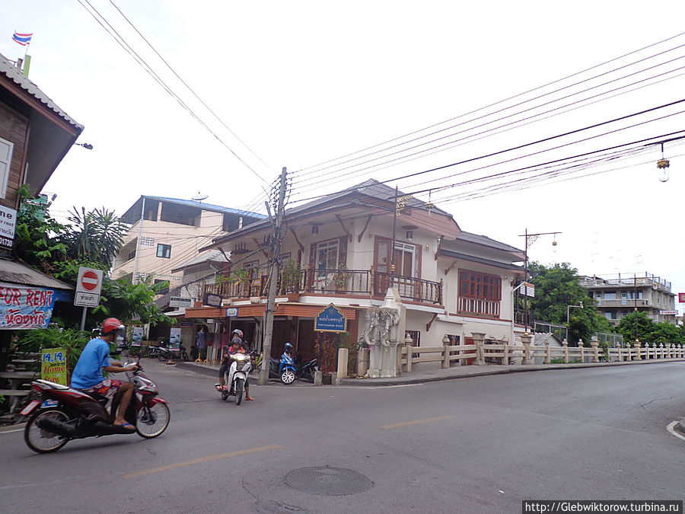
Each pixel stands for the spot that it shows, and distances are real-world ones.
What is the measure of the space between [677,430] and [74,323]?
14.2 metres

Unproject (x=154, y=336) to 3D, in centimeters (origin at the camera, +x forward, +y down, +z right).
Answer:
(3859, 645, -1529)

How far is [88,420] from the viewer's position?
6.29m

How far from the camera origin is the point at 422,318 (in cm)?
2133

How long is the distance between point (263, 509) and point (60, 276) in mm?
9612

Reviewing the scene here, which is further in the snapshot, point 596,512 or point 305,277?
point 305,277

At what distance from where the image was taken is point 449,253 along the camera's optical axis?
22750mm

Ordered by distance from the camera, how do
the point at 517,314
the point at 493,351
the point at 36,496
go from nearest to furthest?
the point at 36,496 → the point at 493,351 → the point at 517,314

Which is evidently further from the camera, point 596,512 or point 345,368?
point 345,368

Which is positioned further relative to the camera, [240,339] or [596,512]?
[240,339]

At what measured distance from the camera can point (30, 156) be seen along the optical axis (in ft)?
45.9

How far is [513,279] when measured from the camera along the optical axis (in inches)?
1042

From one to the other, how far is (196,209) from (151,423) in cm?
3918

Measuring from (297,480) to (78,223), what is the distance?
35.6 ft

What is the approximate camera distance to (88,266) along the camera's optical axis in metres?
11.9

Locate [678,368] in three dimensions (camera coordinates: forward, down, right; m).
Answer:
(24.98, 5.90, 17.73)

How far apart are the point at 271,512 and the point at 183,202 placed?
43779 millimetres

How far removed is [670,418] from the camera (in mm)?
10656

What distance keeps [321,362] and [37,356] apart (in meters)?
9.97

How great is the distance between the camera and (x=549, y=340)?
29.9 metres

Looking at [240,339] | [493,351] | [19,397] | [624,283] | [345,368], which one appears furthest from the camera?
[624,283]

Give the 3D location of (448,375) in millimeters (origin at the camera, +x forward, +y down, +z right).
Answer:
(17562, 4375, 3937)

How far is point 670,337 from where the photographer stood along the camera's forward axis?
45000 millimetres
